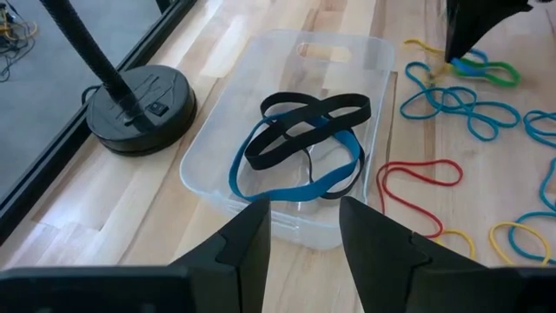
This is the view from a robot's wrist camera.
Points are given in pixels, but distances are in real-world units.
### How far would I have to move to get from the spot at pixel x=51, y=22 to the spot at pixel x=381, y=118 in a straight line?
~308.1 cm.

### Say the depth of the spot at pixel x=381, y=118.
~31.4 cm.

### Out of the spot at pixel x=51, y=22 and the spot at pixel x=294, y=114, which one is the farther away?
The spot at pixel x=51, y=22.

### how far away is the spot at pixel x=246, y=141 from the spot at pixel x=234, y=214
~7.4 cm.

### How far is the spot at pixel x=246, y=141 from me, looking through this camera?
~28.7 cm.

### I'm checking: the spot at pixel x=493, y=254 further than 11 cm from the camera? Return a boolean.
True

